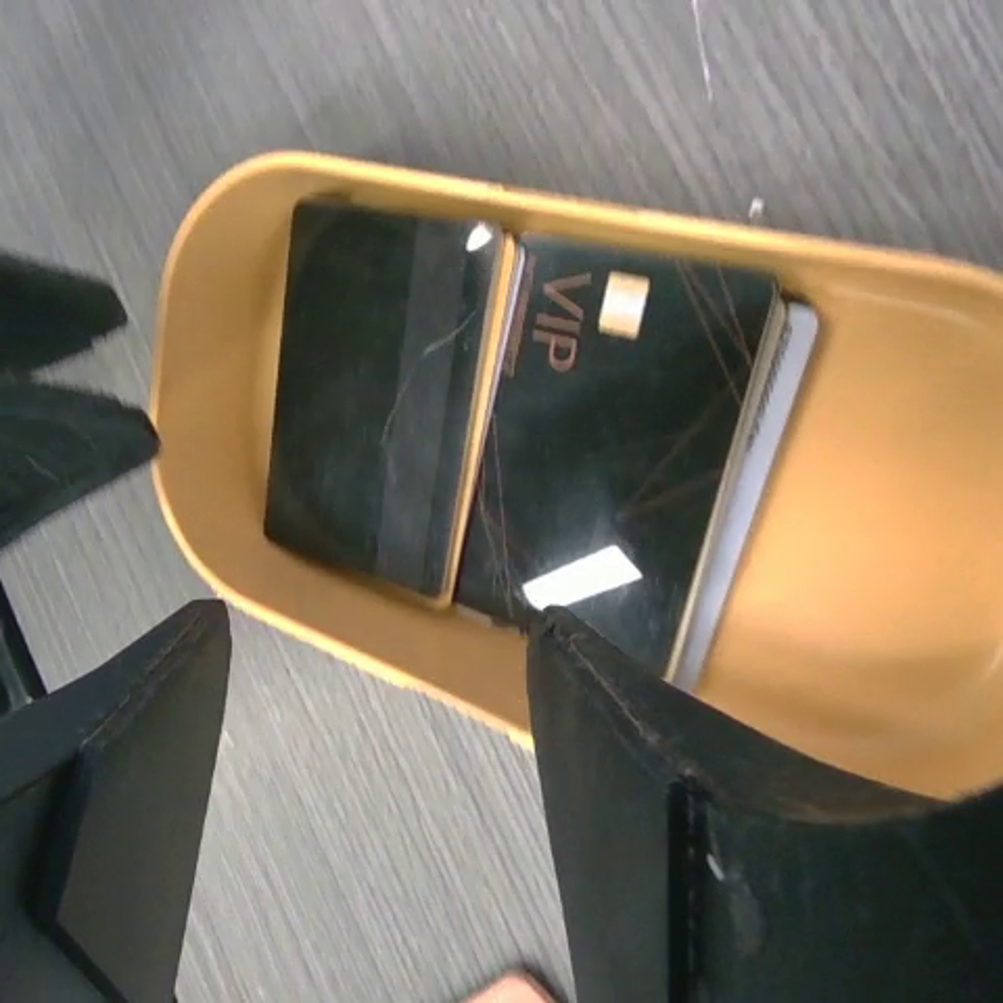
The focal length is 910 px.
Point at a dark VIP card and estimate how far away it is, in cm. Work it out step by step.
Pixel: (638, 324)
Endpoints: (487, 429), (721, 472)
Span in pixels = sqrt((721 - 487)^2 + (472 - 429)^2) = 238 px
Physical span ≈ 5.0 cm
Distance = focal length * physical span / span in pixels = 910 * 5.0 / 238 = 19.1 cm
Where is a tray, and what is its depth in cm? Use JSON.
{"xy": [958, 548], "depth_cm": 16.6}
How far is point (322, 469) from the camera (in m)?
0.222
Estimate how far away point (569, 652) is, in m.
0.116
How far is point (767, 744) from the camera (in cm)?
8.6
